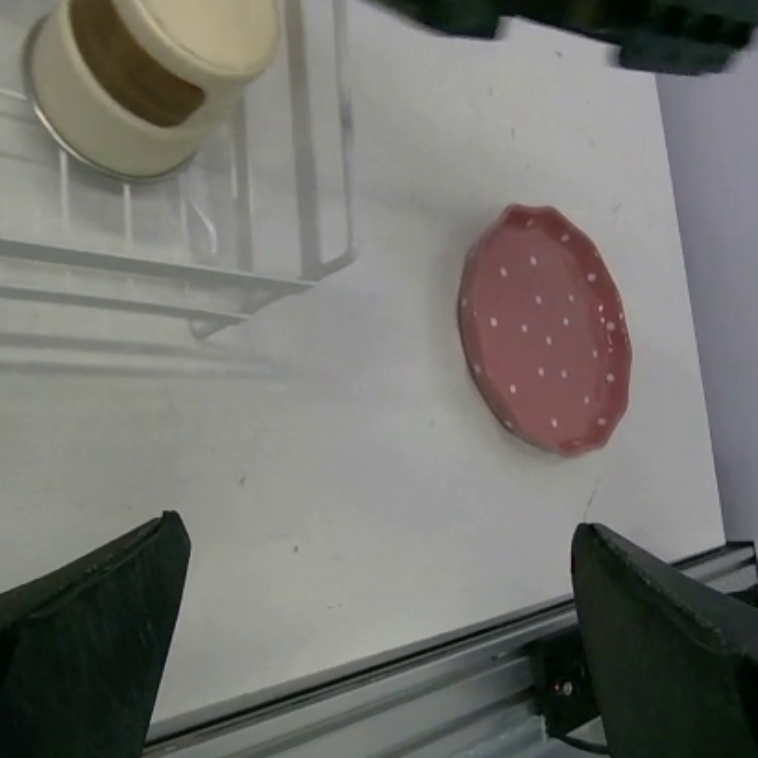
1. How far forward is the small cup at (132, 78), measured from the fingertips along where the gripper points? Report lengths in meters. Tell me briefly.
0.183 m more.
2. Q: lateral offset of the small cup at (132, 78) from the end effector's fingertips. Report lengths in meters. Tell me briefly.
Probably 0.094 m to the left.
